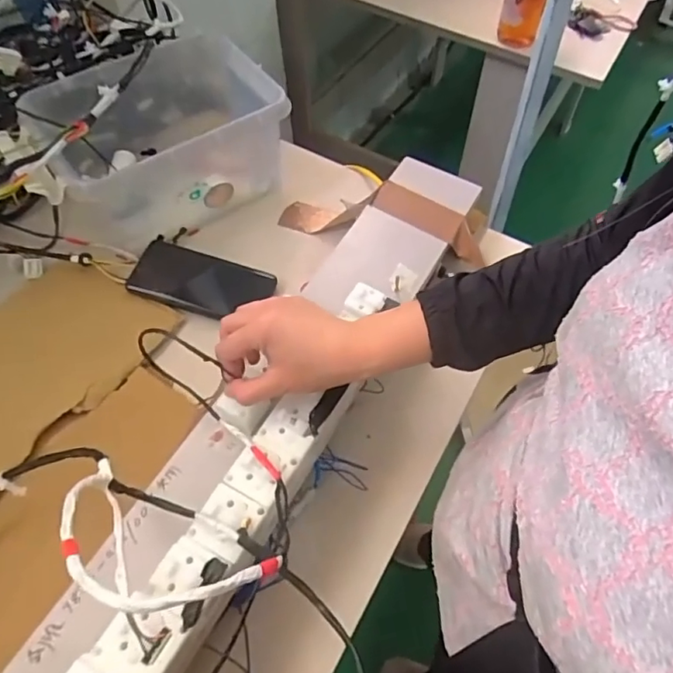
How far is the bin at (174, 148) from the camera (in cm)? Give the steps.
Edge pixels: (58, 183), (287, 96)
Physical size ≈ 31.9 cm
Size in pixels = sqrt((287 - 58)^2 + (183 - 96)^2) = 245 px
Focal length ≈ 540 px
Depth = focal length * physical size / size in pixels = 540 * 31.9 / 245 = 70.3 cm
